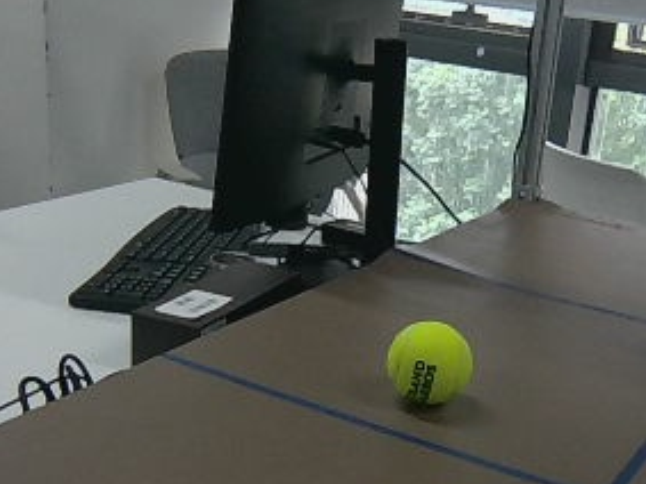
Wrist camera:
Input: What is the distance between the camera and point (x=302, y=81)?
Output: approximately 1263 mm
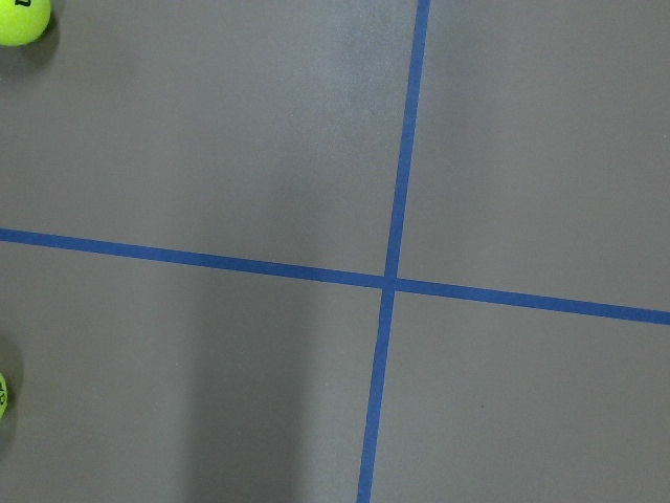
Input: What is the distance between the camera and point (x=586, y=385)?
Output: approximately 370 mm
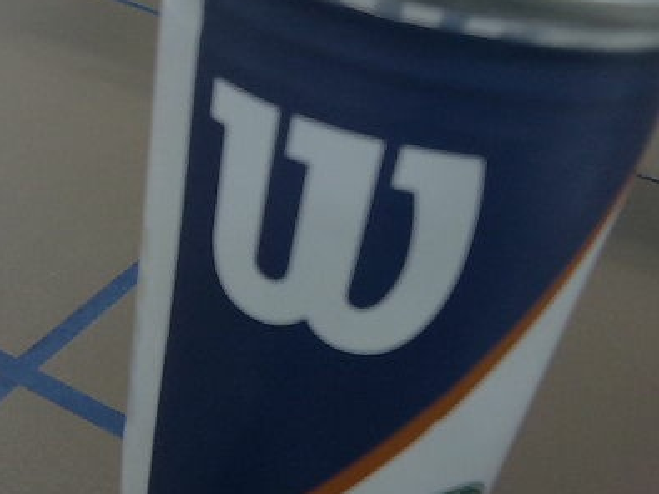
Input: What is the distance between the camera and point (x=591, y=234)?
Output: approximately 105 mm
